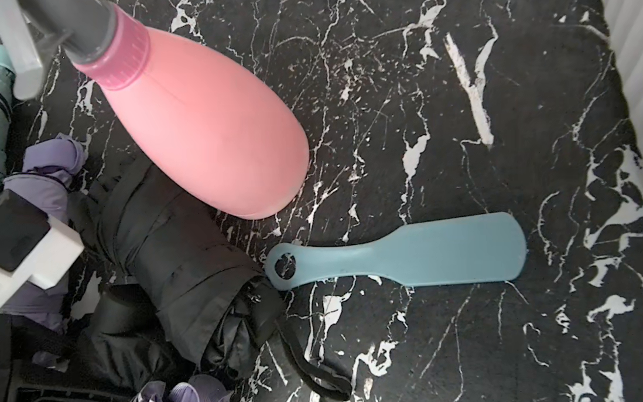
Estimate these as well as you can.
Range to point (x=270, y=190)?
26.1 cm
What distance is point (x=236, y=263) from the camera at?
23.4 cm
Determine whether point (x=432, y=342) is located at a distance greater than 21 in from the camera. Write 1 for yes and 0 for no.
0
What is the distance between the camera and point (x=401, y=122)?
27.3 cm
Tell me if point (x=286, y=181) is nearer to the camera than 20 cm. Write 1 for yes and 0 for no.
0
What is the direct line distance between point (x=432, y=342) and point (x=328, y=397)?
7.3 cm
